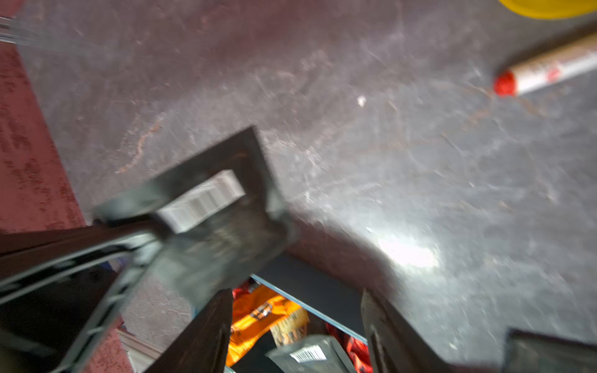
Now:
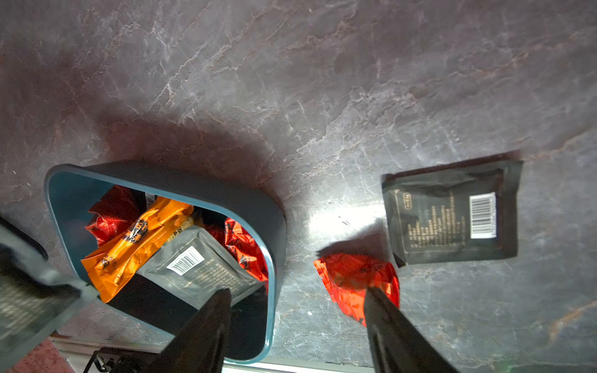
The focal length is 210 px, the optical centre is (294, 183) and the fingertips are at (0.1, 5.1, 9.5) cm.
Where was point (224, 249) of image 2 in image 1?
[345, 355]
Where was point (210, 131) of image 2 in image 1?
[336, 237]
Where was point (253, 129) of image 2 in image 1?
[381, 250]
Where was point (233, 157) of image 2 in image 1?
[353, 263]
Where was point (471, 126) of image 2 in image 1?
out of view
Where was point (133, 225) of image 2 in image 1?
[260, 306]
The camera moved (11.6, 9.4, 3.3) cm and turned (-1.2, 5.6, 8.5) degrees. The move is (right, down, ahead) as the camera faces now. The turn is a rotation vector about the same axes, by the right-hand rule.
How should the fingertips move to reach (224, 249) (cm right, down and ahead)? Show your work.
Match in image 1: (345, 355)
Lens distortion: small
With the camera's turn undone = (345, 355) rotated by (1.2, -5.6, -8.5) degrees = (346, 336)
Shift in x = 346 - 224 = 122 px
Pixels from centre = 346 - 294 = 52 px
Depth = (focal length * move right - pixels from centre * move ahead) / shift = (210 * 11.6 - 52 * 3.3) / 122 = (2436 - 171.6) / 122 = 2264.4 / 122 = 18.6 cm
Right of the camera ~ -6.3 cm
Down from the camera ~ 5.5 cm
Offset = (right, down, depth) - fingertips = (-6.3, 5.5, 18.6) - (0.1, 5.1, 9.5) = (-6.4, 0.4, 9.1) cm
Between the fingers? no
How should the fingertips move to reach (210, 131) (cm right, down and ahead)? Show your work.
Match in image 1: (336, 237)
Lens distortion: small
With the camera's turn undone = (336, 237) rotated by (1.2, -5.6, -8.5) degrees = (322, 226)
Shift in x = 322 - 210 = 112 px
Pixels from centre = 322 - 294 = 28 px
Depth = (focal length * move right - pixels from centre * move ahead) / shift = (210 * 11.6 - 28 * 3.3) / 112 = (2436 - 92.4) / 112 = 2343.6 / 112 = 20.9 cm
Right of the camera ~ -8.5 cm
Down from the camera ~ -4.9 cm
Offset = (right, down, depth) - fingertips = (-8.5, -4.9, 20.9) - (0.1, 5.1, 9.5) = (-8.6, -10.0, 11.4) cm
Between the fingers? no
